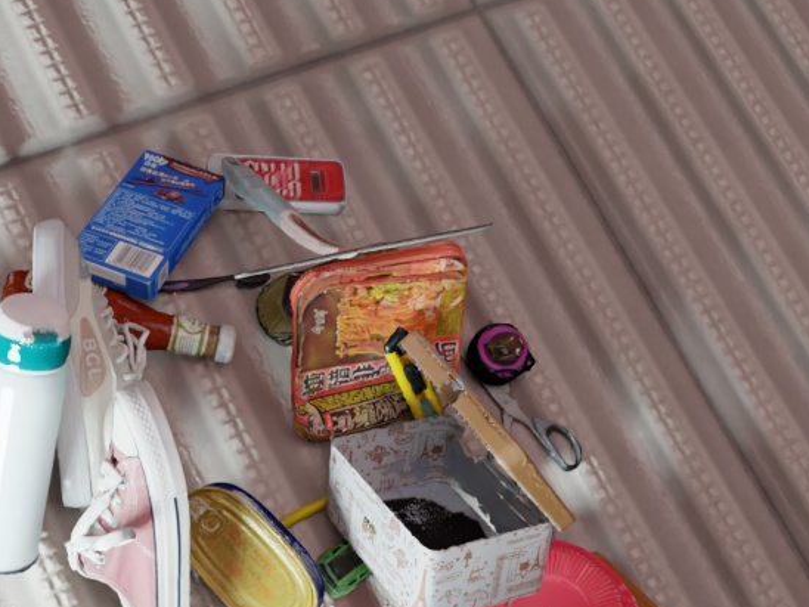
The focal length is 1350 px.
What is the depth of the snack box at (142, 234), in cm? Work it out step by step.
Edge pixels: (187, 164), (102, 285)
Physical size ≈ 13.4 cm
Size in pixels = √((187 - 102)² + (285 - 164)²) = 148 px
Distance = focal length · physical size / size in pixels = 1350 · 13.4 / 148 = 122.2 cm
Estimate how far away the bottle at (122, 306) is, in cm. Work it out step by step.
Edge pixels: (5, 279), (234, 353)
Physical size ≈ 21.2 cm
Size in pixels = √((234 - 5)² + (353 - 279)²) = 241 px
Distance = focal length · physical size / size in pixels = 1350 · 21.2 / 241 = 118.8 cm
